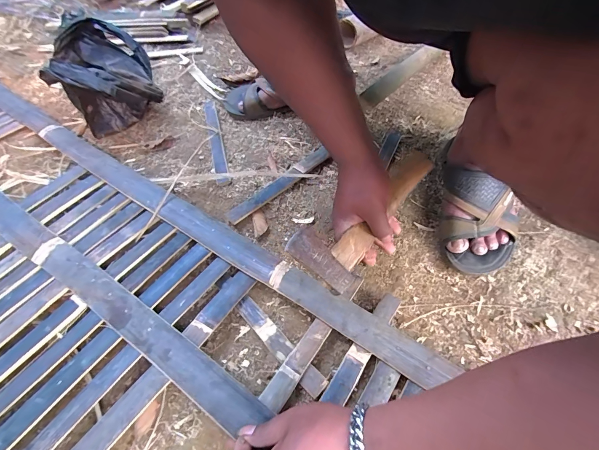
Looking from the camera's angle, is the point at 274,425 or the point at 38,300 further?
the point at 38,300

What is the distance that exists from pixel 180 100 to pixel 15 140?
1.040 feet

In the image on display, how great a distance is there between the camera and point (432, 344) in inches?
15.78

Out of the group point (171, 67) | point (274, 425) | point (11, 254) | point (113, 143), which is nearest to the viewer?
point (274, 425)

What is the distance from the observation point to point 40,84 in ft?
2.51

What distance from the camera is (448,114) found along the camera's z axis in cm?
64.5

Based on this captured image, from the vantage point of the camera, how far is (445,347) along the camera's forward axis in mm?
396

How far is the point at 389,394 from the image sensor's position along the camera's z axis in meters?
0.35

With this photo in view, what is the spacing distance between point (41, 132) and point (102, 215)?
0.859 feet

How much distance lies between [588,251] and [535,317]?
152 mm

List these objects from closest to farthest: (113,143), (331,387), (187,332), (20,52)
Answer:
(331,387) → (187,332) → (113,143) → (20,52)

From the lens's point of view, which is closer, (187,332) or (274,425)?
(274,425)

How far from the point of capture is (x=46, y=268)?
443mm

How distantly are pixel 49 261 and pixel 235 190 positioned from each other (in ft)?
0.93

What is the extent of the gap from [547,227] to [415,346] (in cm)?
30.4

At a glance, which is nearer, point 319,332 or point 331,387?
point 331,387

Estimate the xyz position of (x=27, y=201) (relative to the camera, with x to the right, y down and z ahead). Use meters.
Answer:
(-0.442, -0.037, 0.534)

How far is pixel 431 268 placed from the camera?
0.47 metres

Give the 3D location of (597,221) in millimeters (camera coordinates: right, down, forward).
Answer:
(175, -2, 181)

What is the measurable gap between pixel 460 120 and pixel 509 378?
1.885ft

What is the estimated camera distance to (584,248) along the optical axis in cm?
45.8

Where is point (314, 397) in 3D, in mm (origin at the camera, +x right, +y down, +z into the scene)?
(18, 200, 354)

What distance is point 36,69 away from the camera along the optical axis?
808 millimetres
